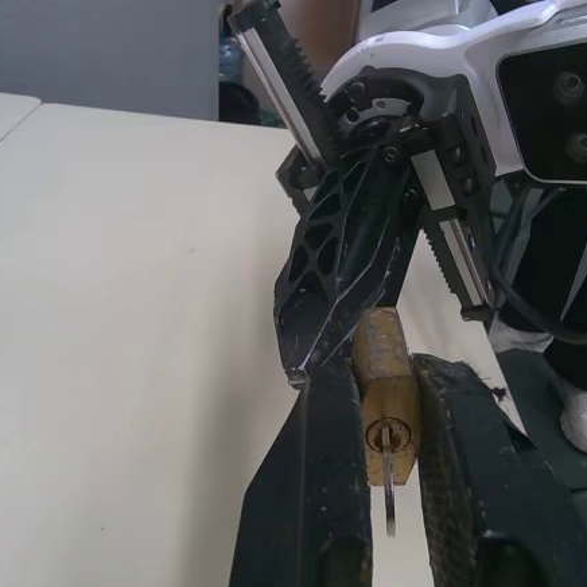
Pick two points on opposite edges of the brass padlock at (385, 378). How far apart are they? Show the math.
Actual size ≈ 3.4 cm
Edge pixels: (376, 309), (399, 485)
Apparent size = √((399 − 376)² + (485 − 309)²) = 177 px
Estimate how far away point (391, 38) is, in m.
0.15
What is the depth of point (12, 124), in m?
0.46
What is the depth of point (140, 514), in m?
0.22
